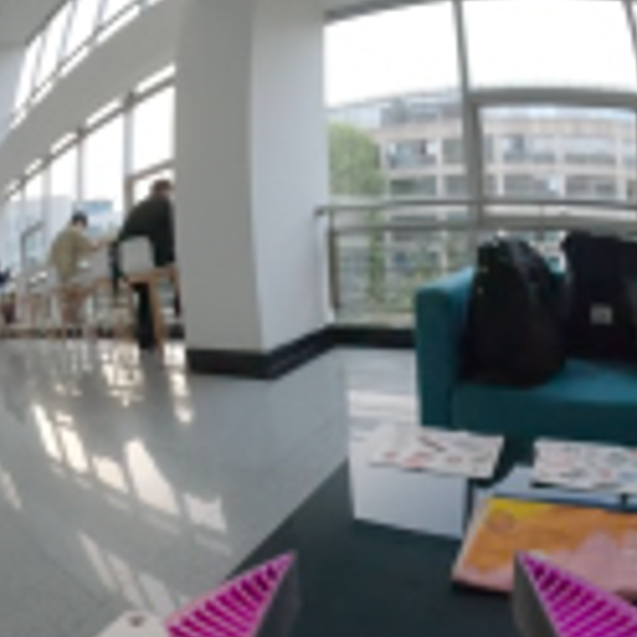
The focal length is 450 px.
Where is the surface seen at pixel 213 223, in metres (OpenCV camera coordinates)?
(-0.734, -0.661, 2.995)

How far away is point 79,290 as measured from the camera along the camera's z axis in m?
4.304

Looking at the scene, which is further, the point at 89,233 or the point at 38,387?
the point at 89,233

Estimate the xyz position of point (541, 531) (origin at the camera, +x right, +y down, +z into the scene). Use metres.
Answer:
(0.273, 0.262, 0.463)

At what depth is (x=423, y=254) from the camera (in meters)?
3.220

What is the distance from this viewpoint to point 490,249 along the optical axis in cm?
103.0

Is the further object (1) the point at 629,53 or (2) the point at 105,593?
(1) the point at 629,53

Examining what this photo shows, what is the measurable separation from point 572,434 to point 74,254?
15.495 ft

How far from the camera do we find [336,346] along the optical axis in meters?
3.563

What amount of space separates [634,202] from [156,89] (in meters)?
4.777

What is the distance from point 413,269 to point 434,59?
1.696 m

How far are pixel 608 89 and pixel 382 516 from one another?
10.491 feet

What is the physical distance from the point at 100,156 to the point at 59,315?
6.851ft

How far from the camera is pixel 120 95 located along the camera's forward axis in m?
4.448

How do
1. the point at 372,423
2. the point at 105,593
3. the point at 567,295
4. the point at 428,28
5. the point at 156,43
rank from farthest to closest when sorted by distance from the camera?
the point at 156,43
the point at 428,28
the point at 372,423
the point at 567,295
the point at 105,593

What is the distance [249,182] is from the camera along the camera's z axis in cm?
279.0

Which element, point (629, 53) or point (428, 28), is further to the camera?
point (428, 28)

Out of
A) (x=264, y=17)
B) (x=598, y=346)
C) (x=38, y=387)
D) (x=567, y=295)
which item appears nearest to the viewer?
(x=598, y=346)

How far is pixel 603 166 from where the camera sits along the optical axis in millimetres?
2484

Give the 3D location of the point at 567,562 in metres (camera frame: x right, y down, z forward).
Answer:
(0.278, 0.274, 0.399)

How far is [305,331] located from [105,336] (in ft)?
9.350

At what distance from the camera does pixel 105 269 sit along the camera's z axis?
3962 mm

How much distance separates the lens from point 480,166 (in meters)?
2.939
